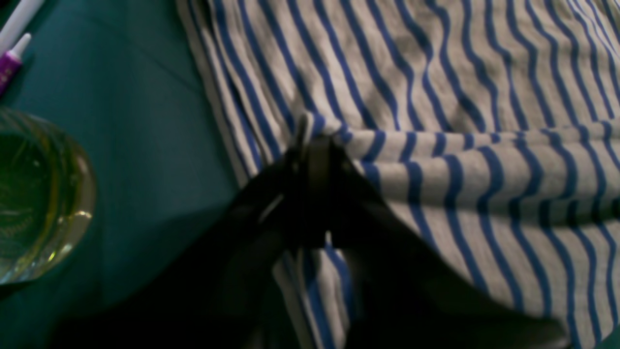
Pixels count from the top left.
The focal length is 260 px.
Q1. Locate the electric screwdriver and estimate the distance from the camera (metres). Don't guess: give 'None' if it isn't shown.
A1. None

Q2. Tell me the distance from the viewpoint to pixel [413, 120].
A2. 0.164 m

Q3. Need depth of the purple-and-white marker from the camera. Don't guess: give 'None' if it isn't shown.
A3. 0.161 m

